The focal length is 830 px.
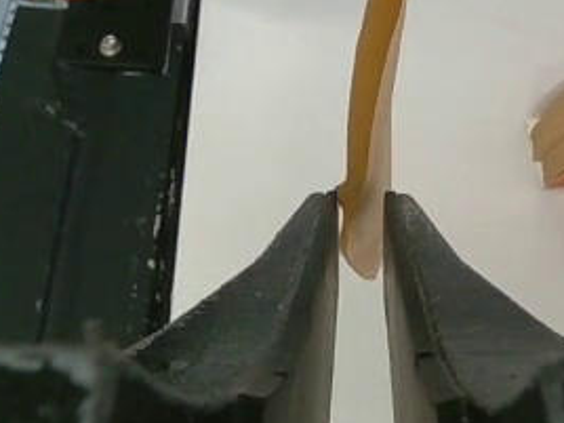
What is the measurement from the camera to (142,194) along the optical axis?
1.719 ft

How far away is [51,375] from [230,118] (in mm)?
518

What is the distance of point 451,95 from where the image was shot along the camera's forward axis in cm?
56.1

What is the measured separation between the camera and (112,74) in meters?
0.556

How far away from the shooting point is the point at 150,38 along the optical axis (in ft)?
1.845

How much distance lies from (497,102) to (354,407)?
0.755 ft

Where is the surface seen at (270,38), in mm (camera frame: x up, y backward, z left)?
(122, -576, 8)

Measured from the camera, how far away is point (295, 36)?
576mm

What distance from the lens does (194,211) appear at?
0.523 m

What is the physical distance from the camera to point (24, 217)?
0.514 metres

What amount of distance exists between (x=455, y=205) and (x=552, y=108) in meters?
0.091

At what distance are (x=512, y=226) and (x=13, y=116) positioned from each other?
0.327 m

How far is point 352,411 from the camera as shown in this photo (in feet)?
1.566

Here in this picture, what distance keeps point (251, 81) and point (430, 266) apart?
468 mm

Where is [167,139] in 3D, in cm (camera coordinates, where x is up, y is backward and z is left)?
(4.7, -53.9, 7.3)

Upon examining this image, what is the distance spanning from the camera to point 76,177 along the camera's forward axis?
52.6 centimetres

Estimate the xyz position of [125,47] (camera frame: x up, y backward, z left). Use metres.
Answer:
(0.111, -0.558, 0.105)
